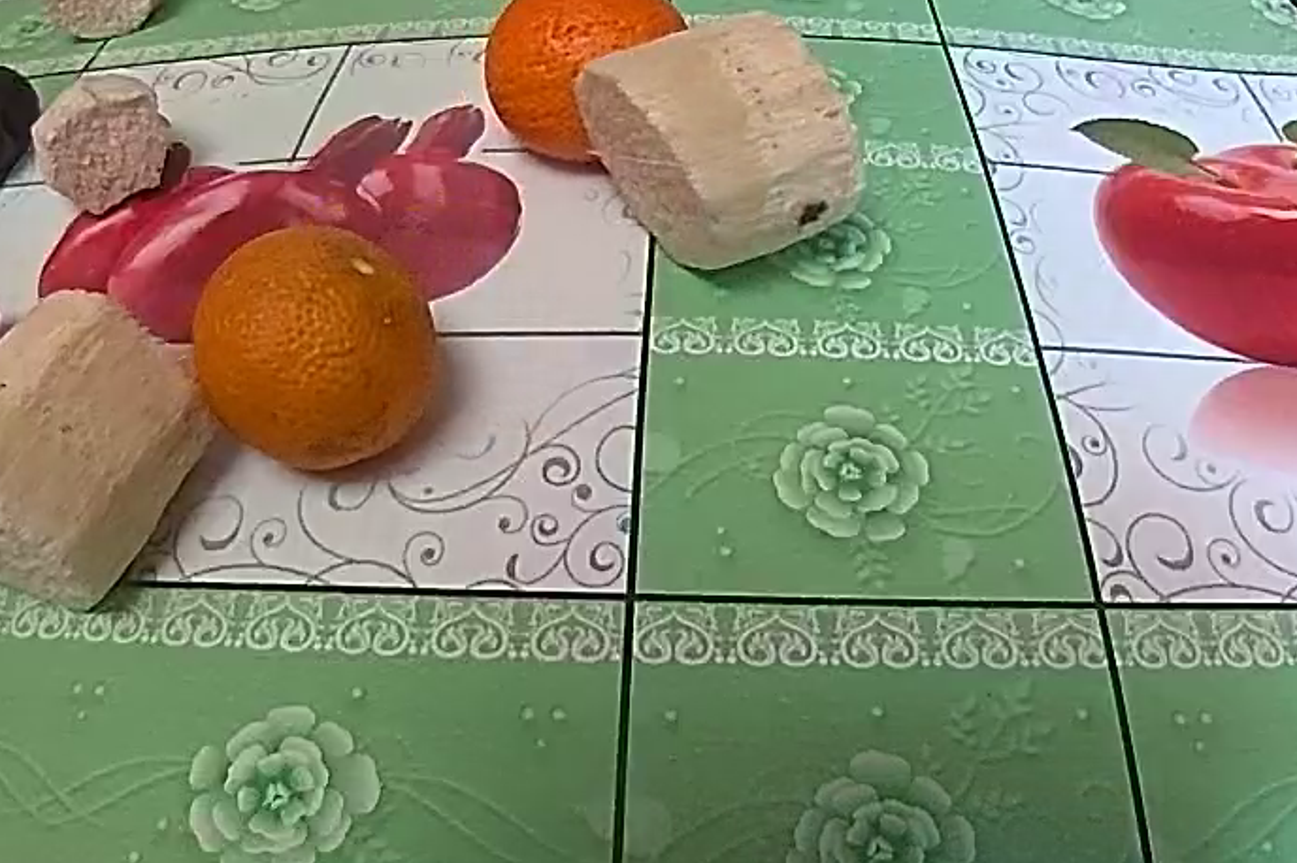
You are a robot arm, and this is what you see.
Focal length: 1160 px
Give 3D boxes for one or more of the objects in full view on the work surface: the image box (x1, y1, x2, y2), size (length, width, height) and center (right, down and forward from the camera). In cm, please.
1. orange fruit: [192, 224, 437, 471], [2.9, 2.4, 2.7], [-4.1, -0.7, 14.4] cm

